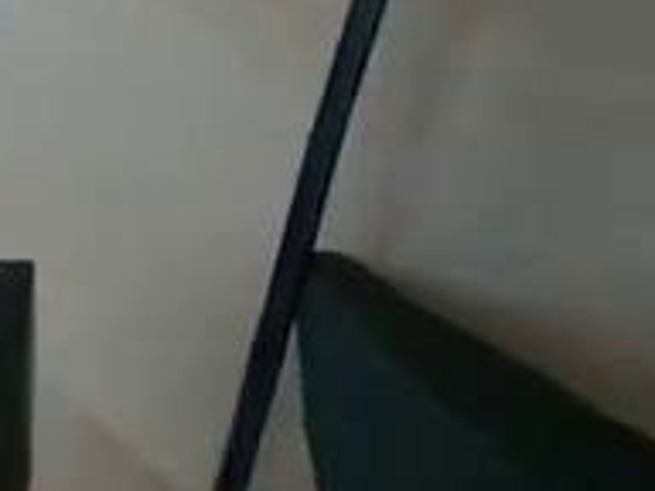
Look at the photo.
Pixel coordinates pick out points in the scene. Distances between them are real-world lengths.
point (x=530, y=434) ↔ point (x=370, y=342) distance: 1.7 cm
distance camera to point (x=632, y=455): 7.4 cm
distance from camera to point (x=530, y=434): 7.5 cm
